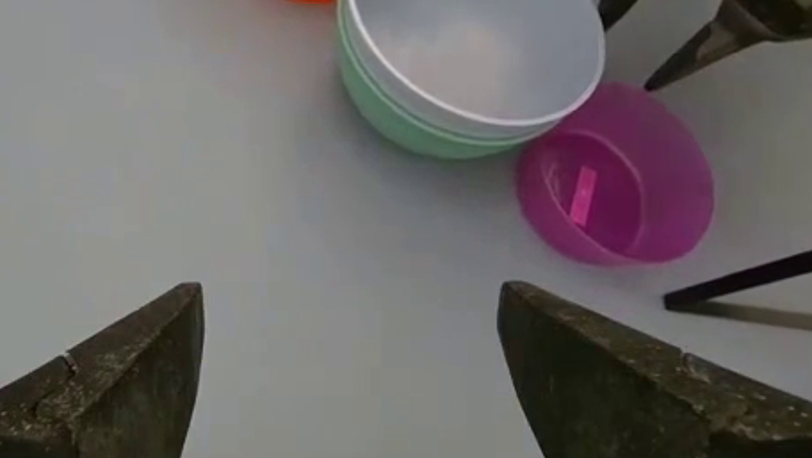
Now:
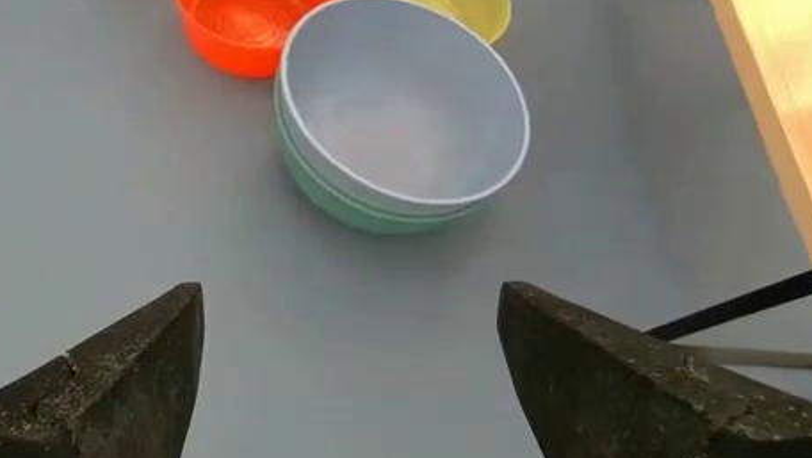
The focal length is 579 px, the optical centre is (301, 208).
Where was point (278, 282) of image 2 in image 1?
[331, 212]
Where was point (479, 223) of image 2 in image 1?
[540, 158]
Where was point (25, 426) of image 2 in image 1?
on the gripper
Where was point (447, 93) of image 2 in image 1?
[515, 17]
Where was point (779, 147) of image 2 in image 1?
out of view
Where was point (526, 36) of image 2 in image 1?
out of view
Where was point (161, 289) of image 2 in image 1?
[212, 215]
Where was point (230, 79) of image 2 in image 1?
[281, 0]
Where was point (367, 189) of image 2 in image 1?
[435, 112]
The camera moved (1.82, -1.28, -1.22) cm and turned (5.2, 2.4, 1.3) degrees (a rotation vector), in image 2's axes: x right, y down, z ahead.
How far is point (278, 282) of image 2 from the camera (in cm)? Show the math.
In image 1: (331, 212)
Lens distortion: small
Without the rotation = (331, 212) rotated by (-5.2, -2.4, -1.3) degrees = (307, 264)
Shift in x = 307 - 278 = 29 px
Pixels from centre = 307 - 301 = 6 px
Depth = (focal length × move right - pixels from centre × move ahead) / shift = (579 × 1.82 - 6 × (-1.22)) / 29 = (1053.78 - (-7.32)) / 29 = 1061.1 / 29 = 36.6 cm
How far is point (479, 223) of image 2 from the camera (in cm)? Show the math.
In image 1: (540, 158)
Lens distortion: small
Without the rotation = (540, 158) rotated by (-5.2, -2.4, -1.3) degrees = (511, 206)
Shift in x = 511 - 479 = 32 px
Pixels from centre = 511 - 301 = 210 px
Depth = (focal length × move right - pixels from centre × move ahead) / shift = (579 × 1.82 - 210 × (-1.22)) / 32 = (1053.78 - (-256.2)) / 32 = 1309.98 / 32 = 40.9 cm
